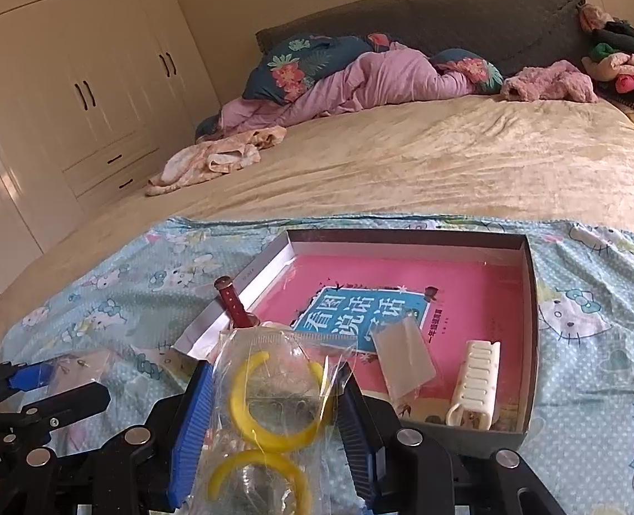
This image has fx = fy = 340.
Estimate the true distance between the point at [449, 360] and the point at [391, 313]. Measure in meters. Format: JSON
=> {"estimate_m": 0.078}
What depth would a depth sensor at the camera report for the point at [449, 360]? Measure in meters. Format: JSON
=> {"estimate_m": 0.250}
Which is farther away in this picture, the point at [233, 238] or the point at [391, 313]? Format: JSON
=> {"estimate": "point at [233, 238]"}
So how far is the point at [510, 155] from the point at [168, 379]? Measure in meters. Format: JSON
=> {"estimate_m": 0.701}
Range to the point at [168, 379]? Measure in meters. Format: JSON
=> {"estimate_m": 0.295}
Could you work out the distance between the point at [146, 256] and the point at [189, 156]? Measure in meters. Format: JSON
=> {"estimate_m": 0.668}
